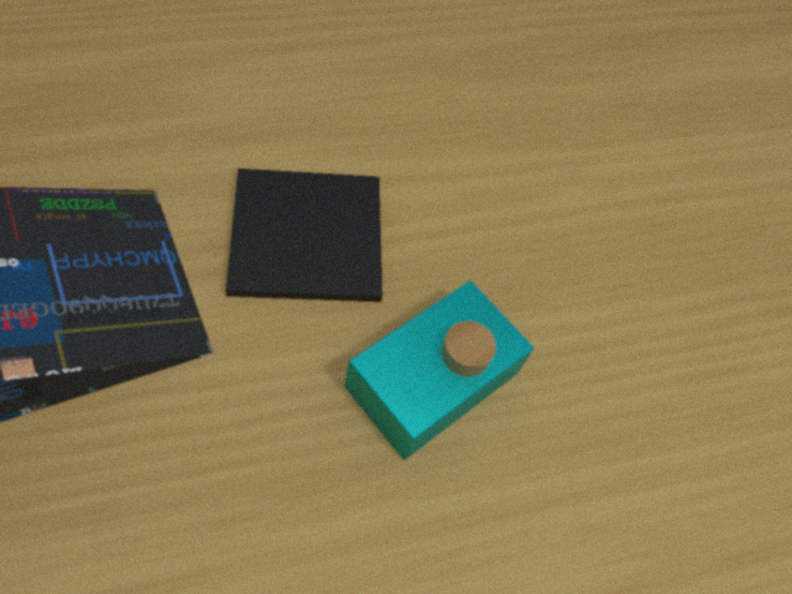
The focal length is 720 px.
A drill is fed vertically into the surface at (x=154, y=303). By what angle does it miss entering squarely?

23°

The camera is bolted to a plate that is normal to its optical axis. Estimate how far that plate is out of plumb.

59°

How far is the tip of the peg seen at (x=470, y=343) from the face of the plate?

1.0 centimeters

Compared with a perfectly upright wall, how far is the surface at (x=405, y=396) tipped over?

90°

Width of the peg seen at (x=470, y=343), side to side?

2.2 centimeters

